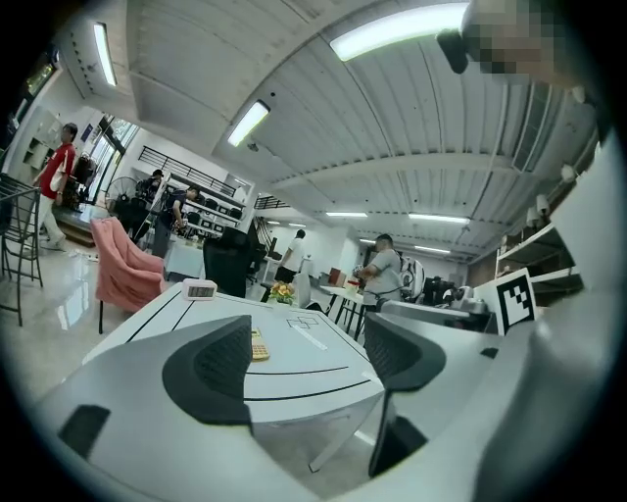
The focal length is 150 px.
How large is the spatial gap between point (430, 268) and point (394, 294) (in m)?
4.373

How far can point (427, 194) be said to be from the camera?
7.881 feet

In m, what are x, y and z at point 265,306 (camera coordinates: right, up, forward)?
(-0.235, -0.297, 0.691)

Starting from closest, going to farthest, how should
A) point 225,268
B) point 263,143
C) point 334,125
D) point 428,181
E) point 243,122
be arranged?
point 225,268, point 243,122, point 334,125, point 428,181, point 263,143

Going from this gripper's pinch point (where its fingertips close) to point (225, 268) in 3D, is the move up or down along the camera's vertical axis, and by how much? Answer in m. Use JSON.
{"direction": "down", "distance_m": 0.122}

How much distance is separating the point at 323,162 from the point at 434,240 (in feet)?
14.499

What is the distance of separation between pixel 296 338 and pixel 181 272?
2466 mm

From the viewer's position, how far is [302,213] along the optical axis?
4846 millimetres

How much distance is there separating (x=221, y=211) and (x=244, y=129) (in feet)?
6.186

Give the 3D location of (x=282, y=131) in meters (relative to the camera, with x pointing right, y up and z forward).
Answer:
(-0.479, 1.882, 2.030)

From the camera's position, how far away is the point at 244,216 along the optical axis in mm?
3570

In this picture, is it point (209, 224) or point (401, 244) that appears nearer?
point (209, 224)

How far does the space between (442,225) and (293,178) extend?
13.560 feet

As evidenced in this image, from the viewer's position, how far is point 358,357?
0.457 meters

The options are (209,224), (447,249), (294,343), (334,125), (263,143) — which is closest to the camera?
(294,343)

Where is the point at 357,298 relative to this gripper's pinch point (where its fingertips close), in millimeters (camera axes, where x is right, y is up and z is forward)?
(587, -629, 1736)

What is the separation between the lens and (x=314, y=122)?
171.9 centimetres

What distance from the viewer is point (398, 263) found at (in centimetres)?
135.5

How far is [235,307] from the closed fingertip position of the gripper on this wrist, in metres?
0.609

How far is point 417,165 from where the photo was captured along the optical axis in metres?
1.726

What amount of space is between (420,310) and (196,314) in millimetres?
598

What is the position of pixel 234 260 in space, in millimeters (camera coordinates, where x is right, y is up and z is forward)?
(-674, -116, 1198)

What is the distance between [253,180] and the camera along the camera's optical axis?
3.647m

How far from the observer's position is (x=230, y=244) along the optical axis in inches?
45.82

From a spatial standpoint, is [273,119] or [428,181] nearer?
[273,119]

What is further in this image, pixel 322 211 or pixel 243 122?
pixel 322 211

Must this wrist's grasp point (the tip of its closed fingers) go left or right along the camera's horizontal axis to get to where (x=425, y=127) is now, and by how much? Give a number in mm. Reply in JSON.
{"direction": "right", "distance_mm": 1362}
